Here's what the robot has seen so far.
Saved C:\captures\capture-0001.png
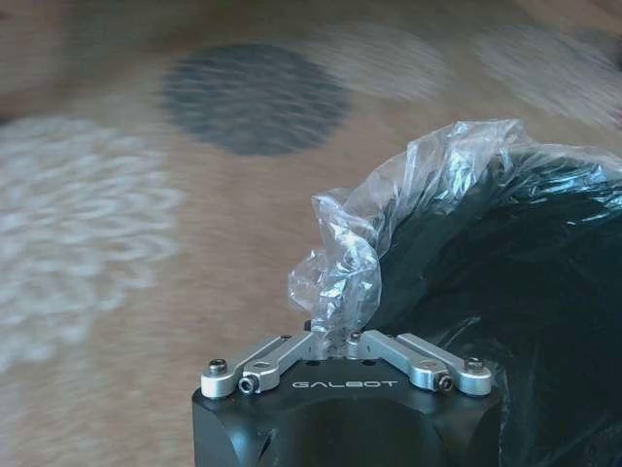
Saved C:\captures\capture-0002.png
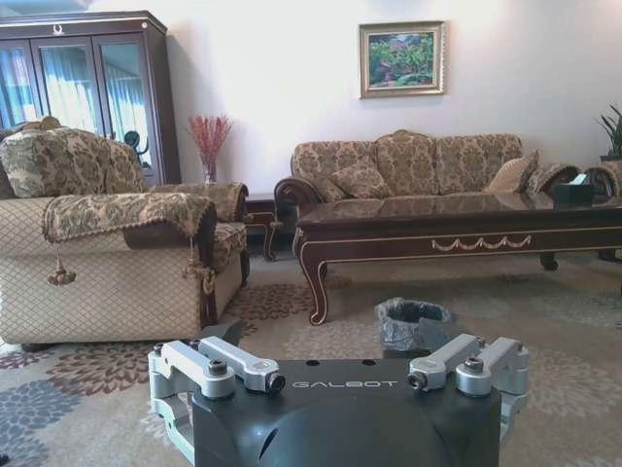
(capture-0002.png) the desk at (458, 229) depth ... 1739 mm
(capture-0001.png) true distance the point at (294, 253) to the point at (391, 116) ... 400 mm
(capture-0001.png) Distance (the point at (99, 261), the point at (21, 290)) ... 93 mm
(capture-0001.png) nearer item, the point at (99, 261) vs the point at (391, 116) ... the point at (99, 261)
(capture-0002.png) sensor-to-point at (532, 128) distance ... 3636 mm
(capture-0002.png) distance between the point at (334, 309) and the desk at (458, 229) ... 745 mm
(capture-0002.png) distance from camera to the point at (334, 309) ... 2027 mm
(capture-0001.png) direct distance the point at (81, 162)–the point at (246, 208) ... 278 mm
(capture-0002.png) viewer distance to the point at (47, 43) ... 3182 mm
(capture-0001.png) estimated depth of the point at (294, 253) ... 565 mm
